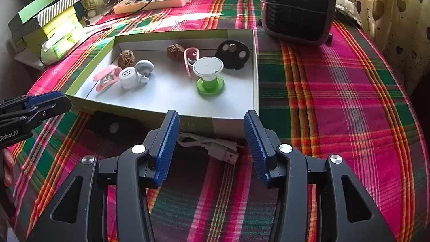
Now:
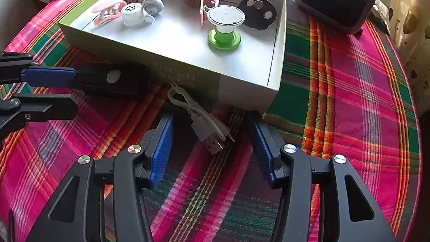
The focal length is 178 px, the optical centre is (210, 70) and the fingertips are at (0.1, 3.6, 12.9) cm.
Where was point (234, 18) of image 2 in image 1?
[214, 67]
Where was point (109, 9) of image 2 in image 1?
[107, 76]
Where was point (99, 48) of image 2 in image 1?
[107, 112]
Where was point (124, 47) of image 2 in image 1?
[129, 110]
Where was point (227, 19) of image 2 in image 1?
[210, 69]
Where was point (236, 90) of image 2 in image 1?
[227, 128]
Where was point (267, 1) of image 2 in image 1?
[239, 42]
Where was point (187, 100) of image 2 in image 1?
[196, 138]
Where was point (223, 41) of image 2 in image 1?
[210, 87]
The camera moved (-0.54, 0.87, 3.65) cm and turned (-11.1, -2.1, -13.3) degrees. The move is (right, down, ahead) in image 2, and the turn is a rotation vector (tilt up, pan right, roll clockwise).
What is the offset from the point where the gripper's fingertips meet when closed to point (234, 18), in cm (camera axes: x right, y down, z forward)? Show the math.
Same point in image 1: (214, 67)
Lens distortion: too large to triangulate
Depth by eye ≈ 15.0 cm
Right of the camera ≈ 2.1 cm
Down from the camera ≈ -4.6 cm
From the fingertips = (right, down, depth) - fingertips = (2.1, -4.6, 15.0) - (0.1, 3.6, 12.9) = (2.0, -8.2, 2.1) cm
If I closed now, would that point be between the fingertips? no
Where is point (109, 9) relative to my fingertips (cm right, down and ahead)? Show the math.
Same point in image 1: (107, 76)
Lens distortion: too large to triangulate
Depth by eye ≈ 18.9 cm
Right of the camera ≈ -12.7 cm
Down from the camera ≈ -7.6 cm
From the fingertips = (right, down, depth) - fingertips = (-12.7, -7.6, 18.9) - (0.1, 3.6, 12.9) = (-12.8, -11.2, 6.0) cm
If I closed now, would that point be between the fingertips? no
